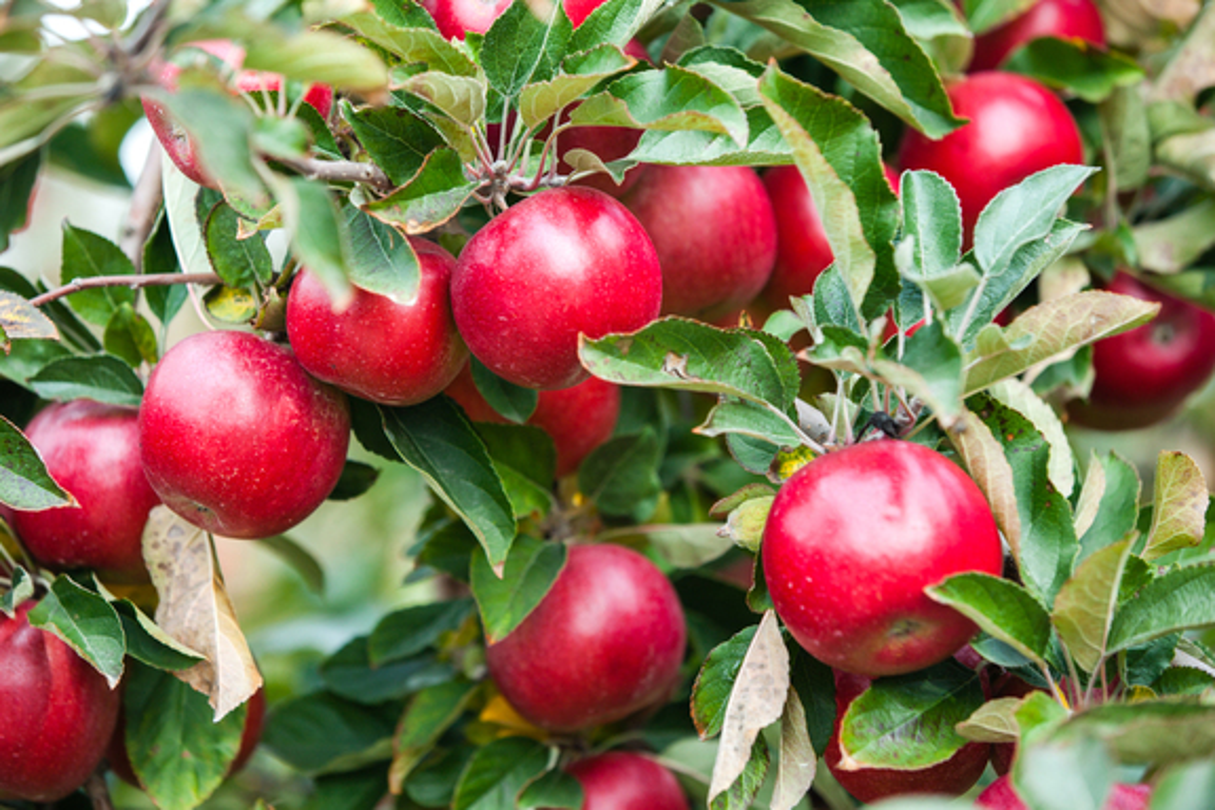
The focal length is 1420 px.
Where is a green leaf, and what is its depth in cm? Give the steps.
Position in the image: (454, 469)
Endpoints: (410, 408), (509, 549)
Apparent span = sqrt((509 - 410)**2 + (549 - 408)**2) = 172 px
True span ~ 6.3 cm
Depth = focal length * true span / apparent span = 1420 * 6.3 / 172 = 52.0 cm
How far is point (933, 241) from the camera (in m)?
0.47
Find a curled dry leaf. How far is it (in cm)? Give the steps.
Position in the image: (199, 610)
Endpoints: (157, 507), (237, 705)
Apparent span = sqrt((237 - 157)**2 + (705 - 507)**2) = 214 px
True span ~ 7.9 cm
Depth = focal length * true span / apparent span = 1420 * 7.9 / 214 = 52.4 cm
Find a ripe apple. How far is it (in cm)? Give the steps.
Position in the image: (876, 555)
Endpoints: (825, 663), (927, 448)
Apparent span = sqrt((927 - 825)**2 + (663 - 448)**2) = 238 px
True span ~ 7.2 cm
Depth = focal length * true span / apparent span = 1420 * 7.2 / 238 = 43.0 cm
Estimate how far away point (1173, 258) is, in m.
0.68
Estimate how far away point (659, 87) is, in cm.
45.7
